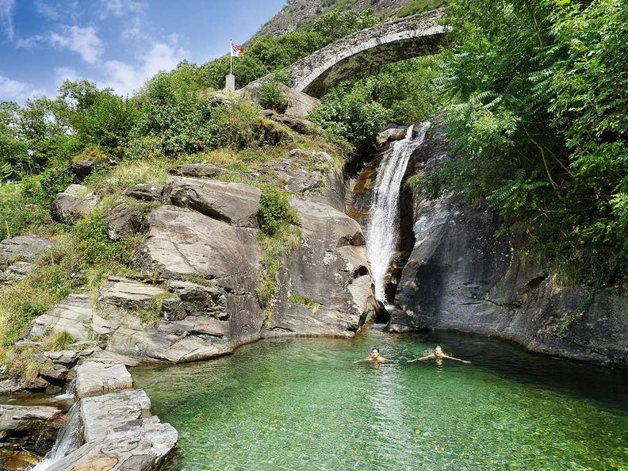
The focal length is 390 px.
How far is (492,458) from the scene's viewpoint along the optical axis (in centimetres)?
480

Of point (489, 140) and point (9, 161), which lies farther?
point (9, 161)

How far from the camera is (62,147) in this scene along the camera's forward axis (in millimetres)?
18844

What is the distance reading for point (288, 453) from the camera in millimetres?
4988

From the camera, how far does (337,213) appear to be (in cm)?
1565

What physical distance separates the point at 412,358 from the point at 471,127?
5770 mm

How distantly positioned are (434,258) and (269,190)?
631 cm

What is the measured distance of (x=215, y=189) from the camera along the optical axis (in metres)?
13.0

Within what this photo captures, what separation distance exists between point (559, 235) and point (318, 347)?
6.94 metres

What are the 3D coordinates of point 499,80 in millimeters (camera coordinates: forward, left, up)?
(9906, -4706, 3940)

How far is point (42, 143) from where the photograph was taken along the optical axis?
897 inches

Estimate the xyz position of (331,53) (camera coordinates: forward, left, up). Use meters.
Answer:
(28.00, -1.28, 13.07)

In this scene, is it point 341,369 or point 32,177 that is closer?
point 341,369

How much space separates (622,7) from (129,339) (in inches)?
447

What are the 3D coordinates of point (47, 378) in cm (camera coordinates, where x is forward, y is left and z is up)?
(768, 526, -282)

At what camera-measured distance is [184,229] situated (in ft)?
37.9

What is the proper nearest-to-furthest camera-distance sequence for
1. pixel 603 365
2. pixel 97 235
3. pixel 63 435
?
pixel 63 435
pixel 603 365
pixel 97 235

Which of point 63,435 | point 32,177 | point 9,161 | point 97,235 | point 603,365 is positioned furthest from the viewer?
point 9,161

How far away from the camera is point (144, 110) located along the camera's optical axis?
1909 centimetres

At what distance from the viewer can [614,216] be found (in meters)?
7.67

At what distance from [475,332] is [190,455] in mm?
9343

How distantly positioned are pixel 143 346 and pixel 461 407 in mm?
6837

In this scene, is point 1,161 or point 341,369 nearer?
point 341,369
